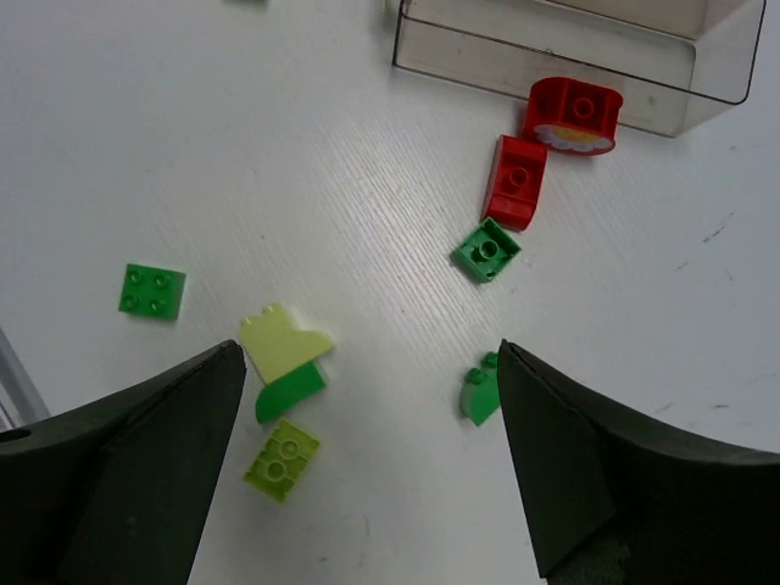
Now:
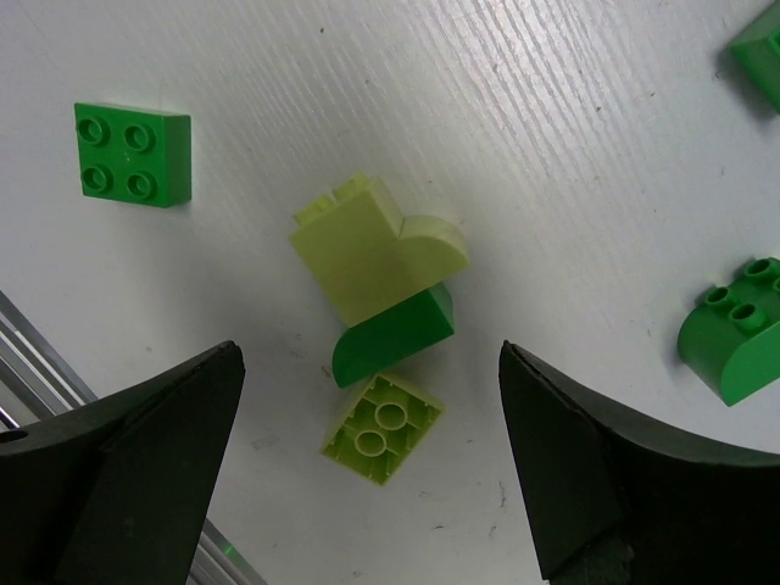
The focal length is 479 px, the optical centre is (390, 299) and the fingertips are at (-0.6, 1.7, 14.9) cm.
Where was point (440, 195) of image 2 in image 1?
[321, 319]
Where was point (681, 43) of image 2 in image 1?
[433, 249]
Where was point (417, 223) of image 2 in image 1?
[308, 329]
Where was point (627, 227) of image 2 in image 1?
[421, 336]
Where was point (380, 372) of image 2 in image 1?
[283, 416]
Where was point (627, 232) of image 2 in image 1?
[421, 339]
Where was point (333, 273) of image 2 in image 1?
[261, 350]
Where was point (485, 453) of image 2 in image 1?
[352, 491]
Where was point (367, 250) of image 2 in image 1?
[281, 337]
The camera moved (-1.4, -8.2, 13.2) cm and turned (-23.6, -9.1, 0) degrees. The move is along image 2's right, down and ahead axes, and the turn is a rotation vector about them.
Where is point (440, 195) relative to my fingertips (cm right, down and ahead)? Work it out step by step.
Match in image 1: (321, 319)
Lens distortion: small
Corrected for the turn = (321, 319) rotated by (23.6, 9.1, 0) degrees = (397, 114)
Shift in y = 114 - 195 = -81 px
Pixels from centre = 114 - 299 = -185 px
Depth = (focal length * move down - pixels from centre * move ahead) / shift = (479 * (-8.2) - (-185) * 13.2) / (-81) = (-3927.8 - (-2442)) / (-81) = -1485.8 / (-81) = 18.3 cm
Right of the camera = (x - centre x) * depth / focal length = (440 - 390) * 18.3 / 479 = 1.9 cm
Down from the camera = (y - centre y) * depth / focal length = (195 - 299) * 18.3 / 479 = -4.0 cm
Offset = (right, down, depth) - fingertips = (1.9, -4.0, 18.3) - (-0.6, 1.7, 14.9) = (2.5, -5.7, 3.4) cm
Is that point where the fingertips would close? no
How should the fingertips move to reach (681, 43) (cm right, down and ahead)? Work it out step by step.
Match in image 1: (433, 249)
Lens distortion: small
Corrected for the turn = (433, 249) rotated by (23.6, 9.1, 0) degrees = (525, 22)
Shift in x = 525 - 681 = -156 px
Pixels from centre = 525 - 390 = 135 px
Depth = (focal length * move right - pixels from centre * move ahead) / shift = (479 * (-1.4) - 135 * 13.2) / (-156) = (-670.6 - 1782) / (-156) = -2452.6 / (-156) = 15.7 cm
Right of the camera: about 9.7 cm
Down from the camera: about -8.5 cm
Offset = (right, down, depth) - fingertips = (9.7, -8.5, 15.7) - (-0.6, 1.7, 14.9) = (10.3, -10.2, 0.8) cm
Is that point where the fingertips would close? no
